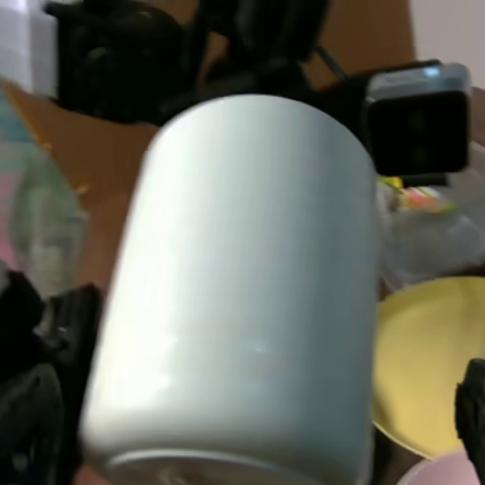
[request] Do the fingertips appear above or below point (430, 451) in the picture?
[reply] above
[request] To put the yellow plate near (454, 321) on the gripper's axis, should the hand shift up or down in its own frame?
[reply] down
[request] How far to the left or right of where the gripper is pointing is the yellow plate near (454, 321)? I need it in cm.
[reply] 18.6 right
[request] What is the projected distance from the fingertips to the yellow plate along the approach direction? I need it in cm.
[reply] 26.5
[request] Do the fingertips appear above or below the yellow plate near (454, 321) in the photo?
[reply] below
